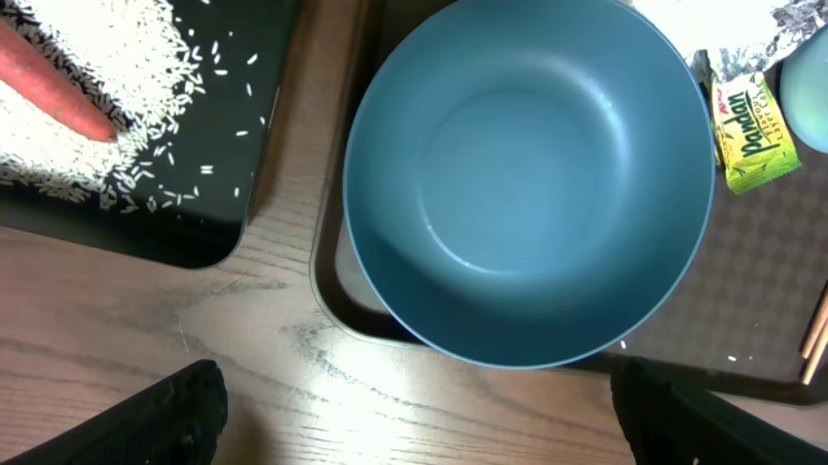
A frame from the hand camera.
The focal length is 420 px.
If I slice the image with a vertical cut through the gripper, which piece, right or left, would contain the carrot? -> left
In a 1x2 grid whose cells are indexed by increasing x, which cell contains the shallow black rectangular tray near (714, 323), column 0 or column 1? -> column 1
